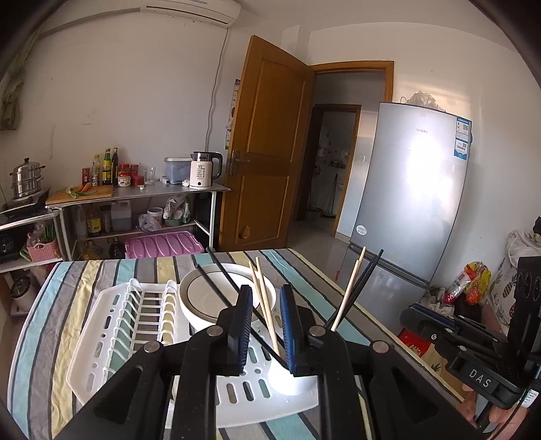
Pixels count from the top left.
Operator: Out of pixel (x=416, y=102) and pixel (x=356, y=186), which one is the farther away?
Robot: Pixel (x=356, y=186).
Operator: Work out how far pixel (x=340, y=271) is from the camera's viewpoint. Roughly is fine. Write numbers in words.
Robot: One hundred ten centimetres.
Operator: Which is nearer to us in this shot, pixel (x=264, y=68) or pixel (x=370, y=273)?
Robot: Pixel (x=370, y=273).
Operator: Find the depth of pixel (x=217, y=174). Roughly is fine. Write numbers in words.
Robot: One hundred thirty centimetres.
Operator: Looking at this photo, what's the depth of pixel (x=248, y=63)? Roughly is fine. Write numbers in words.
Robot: One hundred eleven centimetres.
